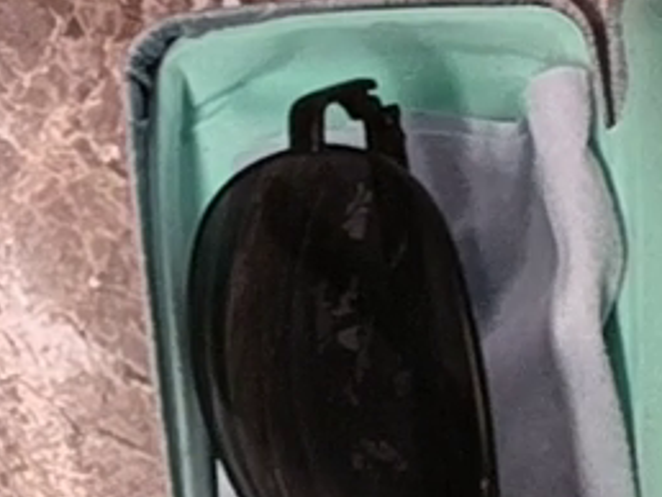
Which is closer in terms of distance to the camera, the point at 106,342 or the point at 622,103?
the point at 622,103

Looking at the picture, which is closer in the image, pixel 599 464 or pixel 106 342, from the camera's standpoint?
pixel 599 464

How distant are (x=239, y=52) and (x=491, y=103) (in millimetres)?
37

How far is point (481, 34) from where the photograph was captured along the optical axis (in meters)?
0.12

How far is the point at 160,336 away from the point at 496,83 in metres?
0.06

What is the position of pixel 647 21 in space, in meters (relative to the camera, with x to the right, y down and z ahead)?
(0.042, -0.030, 0.108)

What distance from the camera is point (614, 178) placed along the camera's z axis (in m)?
0.12

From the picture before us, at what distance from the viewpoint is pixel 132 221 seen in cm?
13.6

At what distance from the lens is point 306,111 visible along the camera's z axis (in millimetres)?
124

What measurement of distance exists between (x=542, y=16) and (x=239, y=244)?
2.11 inches

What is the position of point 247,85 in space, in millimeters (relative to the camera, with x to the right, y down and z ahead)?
(-12, -24, 129)

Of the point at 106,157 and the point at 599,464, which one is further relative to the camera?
the point at 106,157

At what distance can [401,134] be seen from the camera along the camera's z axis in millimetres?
125

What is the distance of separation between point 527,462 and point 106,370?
6.9 cm

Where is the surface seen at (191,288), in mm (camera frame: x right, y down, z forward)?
(-18, 5, 115)

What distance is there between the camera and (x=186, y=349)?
12.2 cm

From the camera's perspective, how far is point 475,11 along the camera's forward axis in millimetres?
119

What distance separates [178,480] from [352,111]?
59 millimetres

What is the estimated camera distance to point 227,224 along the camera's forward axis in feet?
0.35

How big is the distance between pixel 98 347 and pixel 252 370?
44mm

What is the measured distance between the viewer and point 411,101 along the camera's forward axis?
0.13 m
